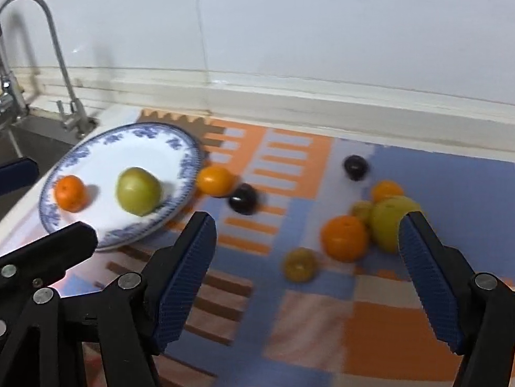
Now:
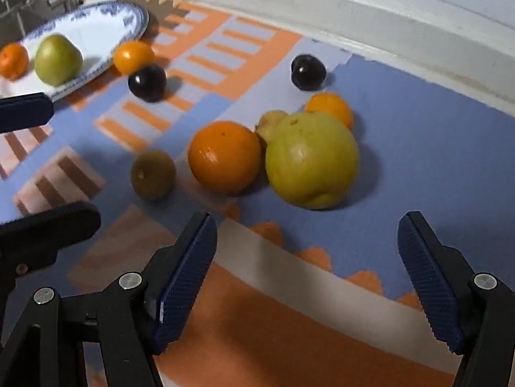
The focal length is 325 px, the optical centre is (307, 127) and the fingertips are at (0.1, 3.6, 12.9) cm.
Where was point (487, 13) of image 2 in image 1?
[459, 93]
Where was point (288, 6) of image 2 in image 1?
[313, 114]
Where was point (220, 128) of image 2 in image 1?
[340, 221]
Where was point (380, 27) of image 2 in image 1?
[387, 119]
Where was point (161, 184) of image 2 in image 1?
[311, 269]
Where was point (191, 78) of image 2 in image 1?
[270, 188]
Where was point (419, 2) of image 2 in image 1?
[411, 96]
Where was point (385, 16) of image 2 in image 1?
[389, 111]
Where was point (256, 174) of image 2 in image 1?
[368, 243]
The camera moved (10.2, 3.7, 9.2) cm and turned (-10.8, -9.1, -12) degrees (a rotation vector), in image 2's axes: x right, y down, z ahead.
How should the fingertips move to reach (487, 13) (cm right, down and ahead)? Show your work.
Same point in image 1: (459, 93)
Lens distortion: too large to triangulate
Depth ≈ 23.4 cm
Right of the camera ≈ 15.4 cm
Down from the camera ≈ -9.8 cm
Offset = (right, down, depth) - fingertips = (15.4, -9.8, 23.4) - (0.1, 3.6, 12.9) = (15.3, -13.4, 10.5) cm
Would closing now pinch that exact spot? no
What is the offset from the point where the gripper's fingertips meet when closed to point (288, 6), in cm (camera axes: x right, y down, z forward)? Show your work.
Same point in image 1: (313, 114)
Lens distortion: small
Without the rotation = (313, 114) rotated by (10.8, 9.1, 12) degrees = (375, 58)
Parallax in x = 375 - 288 = 87 px
Pixels from centre = 375 - 307 = 68 px
Depth = (focal length × move right - pixels from centre × move ahead) / parallax = (325 × 10.2 - 68 × 9.2) / 87 = (3315 - 625.6) / 87 = 2689.4 / 87 = 30.9 cm
Right of the camera ≈ -1.9 cm
Down from the camera ≈ -12.2 cm
Offset = (right, down, depth) - fingertips = (-1.9, -12.2, 30.9) - (0.1, 3.6, 12.9) = (-2.0, -15.8, 18.0) cm
Would closing now pinch that exact spot? no
